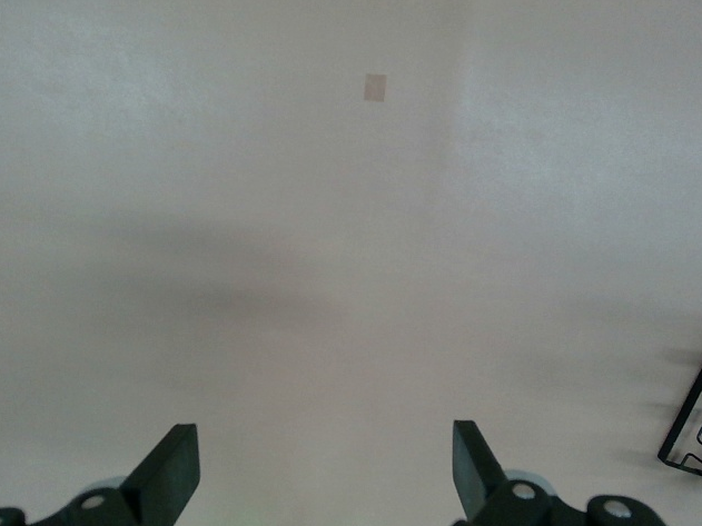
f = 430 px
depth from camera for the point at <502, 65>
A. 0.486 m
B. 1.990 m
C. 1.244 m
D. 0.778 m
A.
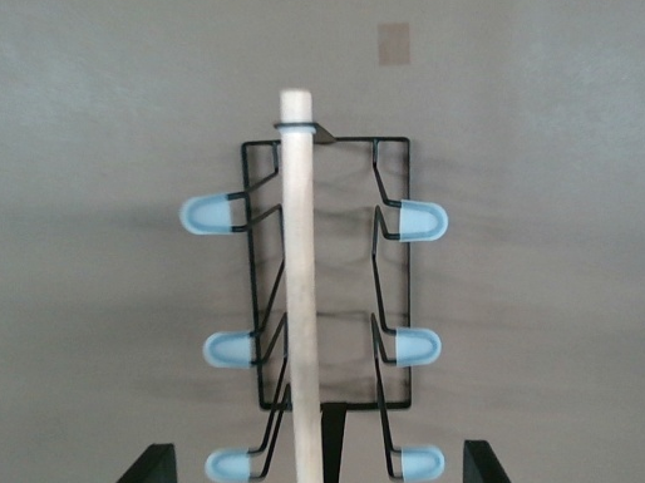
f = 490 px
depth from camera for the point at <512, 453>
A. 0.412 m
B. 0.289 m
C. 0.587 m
A.
